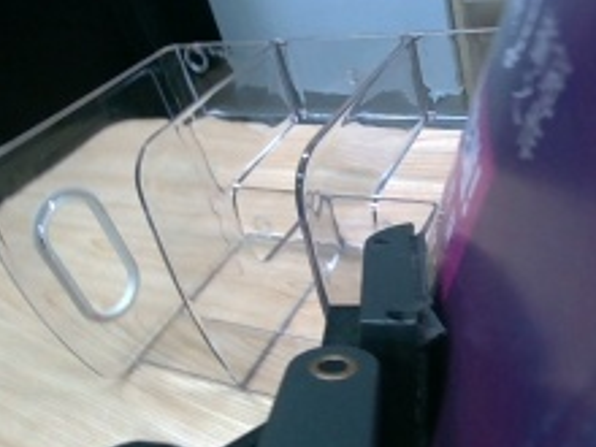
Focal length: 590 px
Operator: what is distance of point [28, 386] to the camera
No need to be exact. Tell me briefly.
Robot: Measured from the camera, point [28, 386] is 386 mm away.
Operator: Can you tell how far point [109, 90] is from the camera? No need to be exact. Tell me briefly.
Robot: The z-distance from the camera to point [109, 90] is 334 mm.
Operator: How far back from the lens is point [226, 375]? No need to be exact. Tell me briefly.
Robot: Seen from the camera, point [226, 375] lies at a depth of 337 mm.
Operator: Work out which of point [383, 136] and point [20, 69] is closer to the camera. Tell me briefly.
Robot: Between point [20, 69] and point [383, 136], the nearer to the camera turns out to be point [383, 136].
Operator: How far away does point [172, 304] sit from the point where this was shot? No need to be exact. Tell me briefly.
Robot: The estimated depth of point [172, 304] from the camera is 398 mm.
